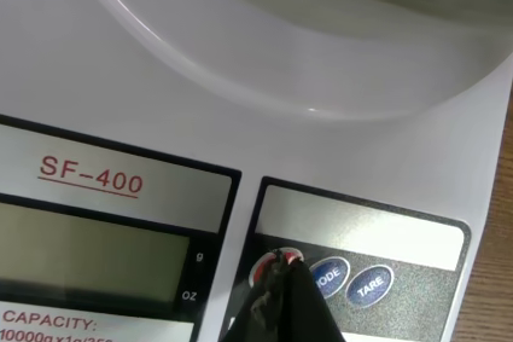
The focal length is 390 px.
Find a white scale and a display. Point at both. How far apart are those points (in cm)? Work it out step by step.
White scale: pixel (120, 175), depth ≈ 9.4 cm
Display: pixel (21, 244), depth ≈ 9.0 cm
Offset in the image plane ≈ 2.6 cm
Depth offset = 9.4 - 9.0 = 0.4 cm
Straight-line distance = sqrt(offset in the image plane^2 + depth offset^2) = sqrt(2.6^2 + 0.4^2) = 2.6 cm
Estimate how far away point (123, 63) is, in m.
0.09
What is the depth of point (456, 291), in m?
0.12
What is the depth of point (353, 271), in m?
0.11
